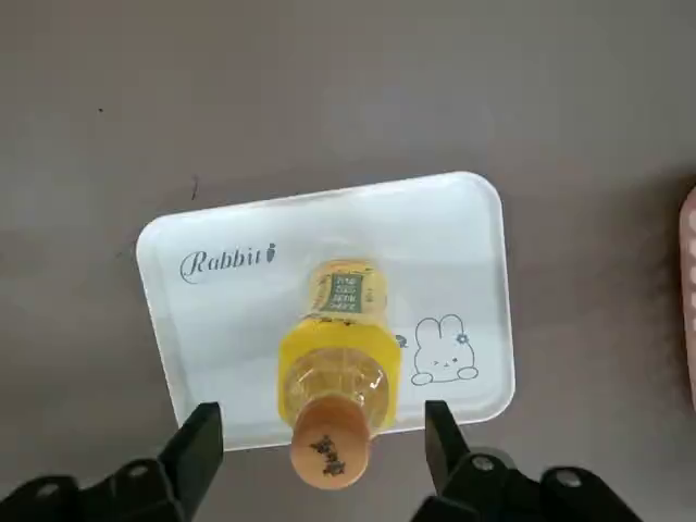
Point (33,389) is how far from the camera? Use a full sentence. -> Looking through the camera, point (33,389) is about 39.1 centimeters away.
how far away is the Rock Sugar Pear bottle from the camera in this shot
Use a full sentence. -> From the viewpoint of this photo, the Rock Sugar Pear bottle is 18.0 centimeters away.
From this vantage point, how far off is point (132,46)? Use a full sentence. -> The estimated depth of point (132,46) from the camera is 33.0 centimeters.
